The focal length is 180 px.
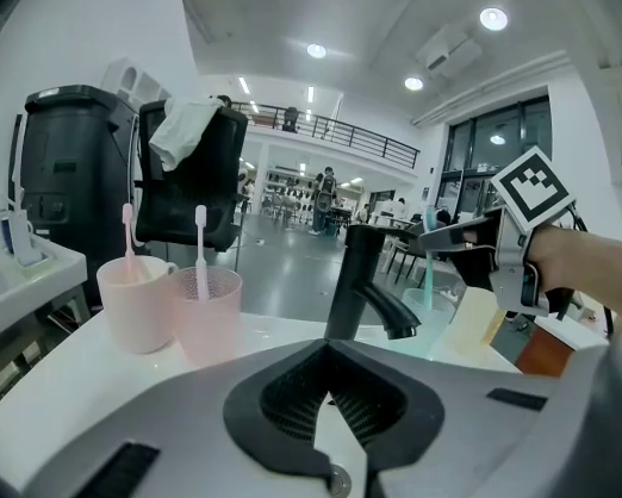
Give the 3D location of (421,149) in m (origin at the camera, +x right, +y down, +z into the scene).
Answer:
(3.844, -3.581, 5.251)

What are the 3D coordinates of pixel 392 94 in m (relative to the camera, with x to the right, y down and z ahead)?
(2.484, -4.946, 4.349)

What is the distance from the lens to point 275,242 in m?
2.82

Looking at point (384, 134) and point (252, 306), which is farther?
point (384, 134)

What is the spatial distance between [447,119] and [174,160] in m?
6.92

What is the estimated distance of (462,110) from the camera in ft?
10.92

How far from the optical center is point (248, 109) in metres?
4.84

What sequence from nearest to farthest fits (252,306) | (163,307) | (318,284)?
(163,307) < (252,306) < (318,284)

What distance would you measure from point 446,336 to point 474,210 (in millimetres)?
5246

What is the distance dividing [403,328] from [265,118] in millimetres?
6704

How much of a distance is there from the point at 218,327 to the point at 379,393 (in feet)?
0.51

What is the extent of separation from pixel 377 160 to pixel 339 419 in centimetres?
647.6

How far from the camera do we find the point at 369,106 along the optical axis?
4.91m

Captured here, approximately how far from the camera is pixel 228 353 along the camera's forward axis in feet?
0.59

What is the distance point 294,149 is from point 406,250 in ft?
15.95

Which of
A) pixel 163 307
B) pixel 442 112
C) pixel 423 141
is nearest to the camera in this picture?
pixel 163 307

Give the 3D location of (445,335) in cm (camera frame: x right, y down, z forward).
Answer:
(26.1, 17.1, 27.9)

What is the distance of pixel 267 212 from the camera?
558.8cm

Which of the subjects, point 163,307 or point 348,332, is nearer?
point 163,307

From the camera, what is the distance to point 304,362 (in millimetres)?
79

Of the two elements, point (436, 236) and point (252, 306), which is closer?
point (436, 236)

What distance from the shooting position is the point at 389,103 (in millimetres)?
4692

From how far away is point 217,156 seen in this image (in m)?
0.65
